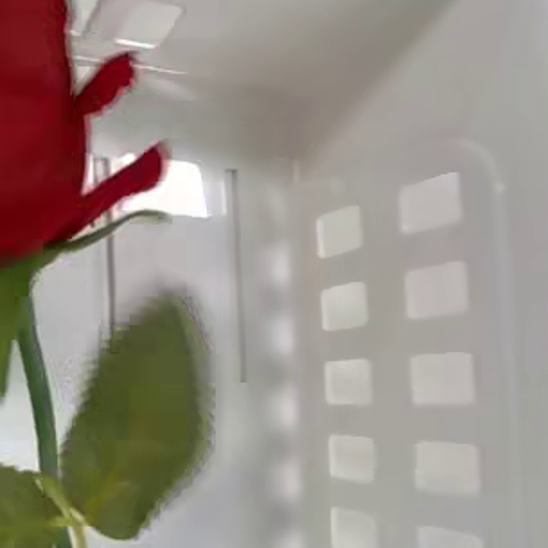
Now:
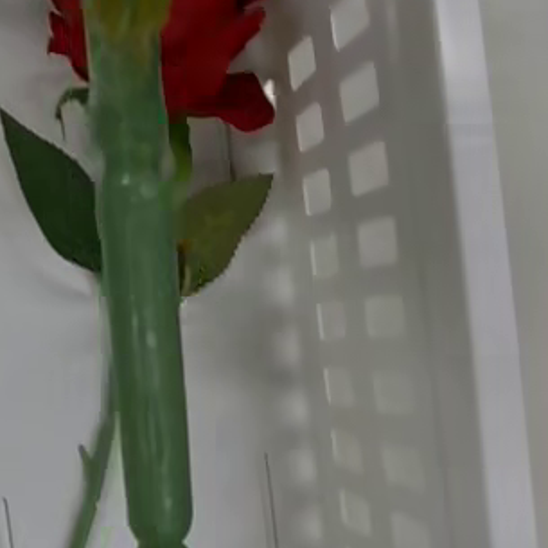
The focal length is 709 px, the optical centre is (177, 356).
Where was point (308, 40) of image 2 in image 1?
[353, 209]
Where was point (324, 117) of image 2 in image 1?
[371, 302]
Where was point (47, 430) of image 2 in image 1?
out of view
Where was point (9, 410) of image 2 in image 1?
out of view
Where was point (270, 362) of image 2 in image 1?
out of view
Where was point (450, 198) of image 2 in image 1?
out of view
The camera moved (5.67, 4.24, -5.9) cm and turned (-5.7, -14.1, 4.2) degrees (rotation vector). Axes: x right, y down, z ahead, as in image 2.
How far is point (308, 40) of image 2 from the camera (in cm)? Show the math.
Match in image 1: (353, 209)
Lens distortion: small
Corrected for the turn = (353, 209) rotated by (5.7, 14.1, -4.2) degrees = (547, 93)
Disparity in x = 547 - 308 = 239 px
Pixels from centre = 547 - 177 = 370 px
Depth = (focal length × move right - pixels from centre × move ahead) / disparity = (709 × 5.67 - 370 × (-5.9)) / 239 = (4020.03 - (-2183)) / 239 = 6203.03 / 239 = 26.0 cm
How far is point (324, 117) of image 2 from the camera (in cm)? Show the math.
Match in image 1: (371, 302)
Lens distortion: small
Corrected for the turn = (371, 302) rotated by (5.7, 14.1, -4.2) degrees = (573, 197)
Disparity in x = 573 - 324 = 249 px
Pixels from centre = 573 - 177 = 396 px
Depth = (focal length × move right - pixels from centre × move ahead) / disparity = (709 × 5.67 - 396 × (-5.9)) / 249 = (4020.03 - (-2336.4)) / 249 = 6356.43 / 249 = 25.5 cm
